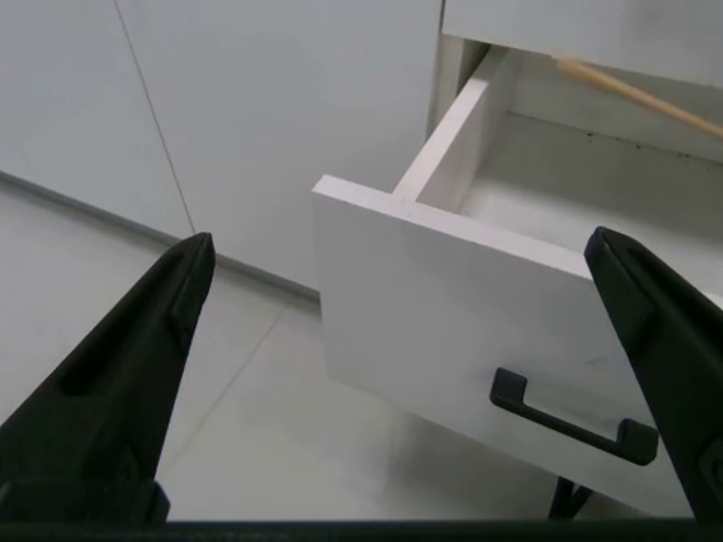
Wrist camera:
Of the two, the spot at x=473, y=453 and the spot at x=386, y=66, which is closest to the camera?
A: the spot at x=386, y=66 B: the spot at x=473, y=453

A

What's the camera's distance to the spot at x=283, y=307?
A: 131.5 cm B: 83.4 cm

B

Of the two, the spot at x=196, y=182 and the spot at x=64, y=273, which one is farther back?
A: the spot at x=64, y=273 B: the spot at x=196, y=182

A

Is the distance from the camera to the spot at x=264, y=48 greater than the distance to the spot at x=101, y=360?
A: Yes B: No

A

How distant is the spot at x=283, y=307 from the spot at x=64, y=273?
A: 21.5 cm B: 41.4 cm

B

